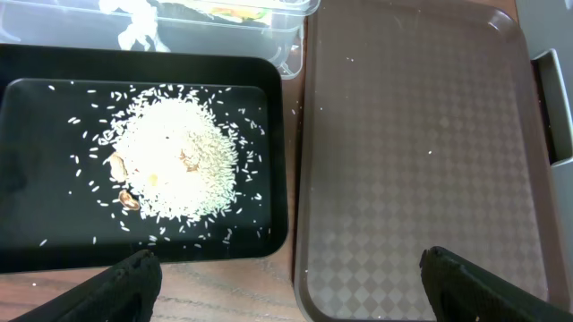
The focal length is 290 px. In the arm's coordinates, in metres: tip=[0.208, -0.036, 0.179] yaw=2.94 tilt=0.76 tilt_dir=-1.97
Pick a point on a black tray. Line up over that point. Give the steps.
Black tray: pixel (56, 216)
Where the gripper would land: (250, 251)
Gap right in the picture ≈ -0.171 m
Gap up in the picture ≈ 0.027 m
Picture right, in the arm's axes = (cos(yaw), sin(yaw)) = (cos(2.94), sin(2.94)) = (-0.980, 0.200)
Picture up, in the arm's axes = (-sin(yaw), cos(yaw)) = (-0.200, -0.980)
Move = gap right × picture right + gap up × picture up = -0.171 × (-0.980, 0.200) + 0.027 × (-0.200, -0.980) = (0.162, -0.061) m
Target = tip + move = (0.208, -0.036) + (0.162, -0.061) = (0.370, -0.097) m
Length of the move = √(0.162² + (-0.061)²) = 0.173 m
Lined up to begin with (within 0.02 m)? 0.173 ≥ 0.02, so no
